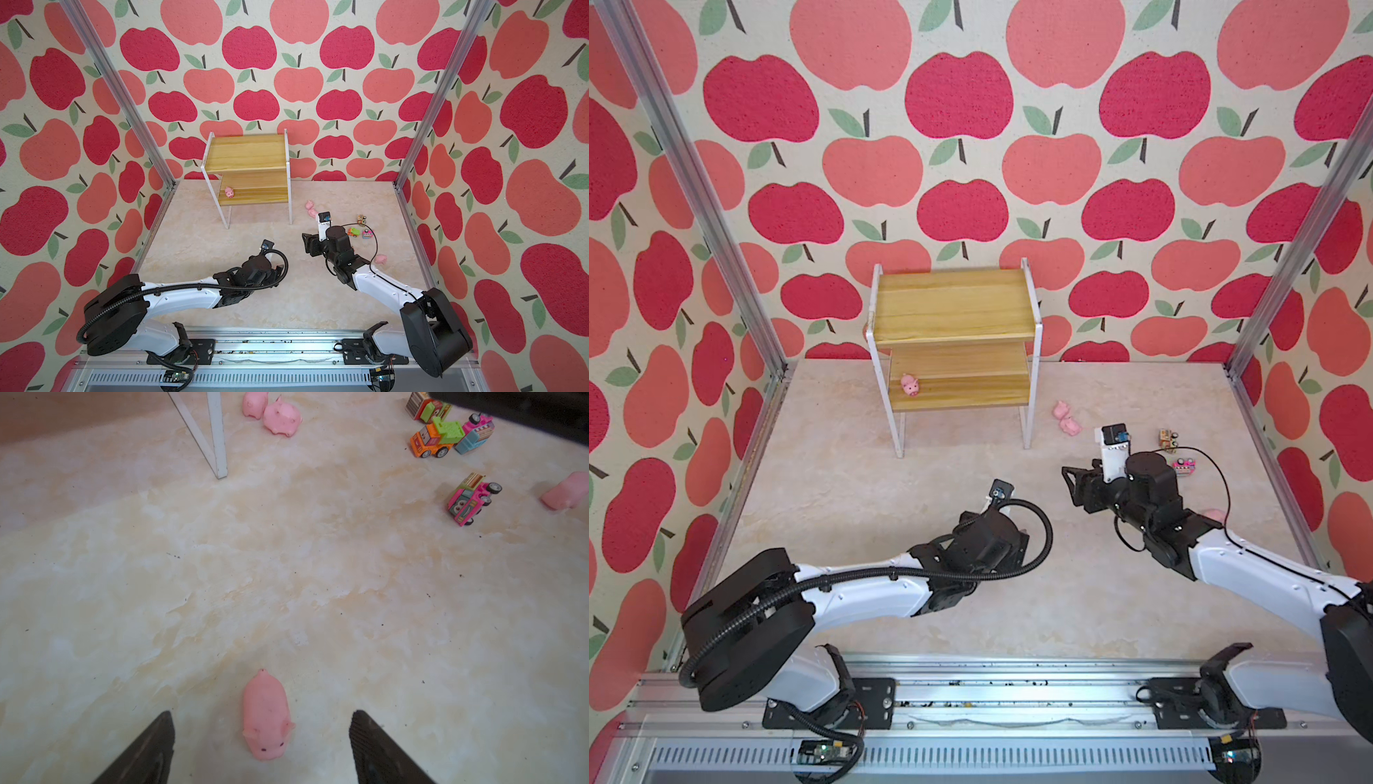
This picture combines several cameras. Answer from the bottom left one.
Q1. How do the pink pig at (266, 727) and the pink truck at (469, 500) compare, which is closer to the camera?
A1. the pink pig

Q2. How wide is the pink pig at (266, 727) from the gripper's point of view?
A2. 30 mm

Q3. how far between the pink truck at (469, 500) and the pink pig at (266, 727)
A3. 283 mm

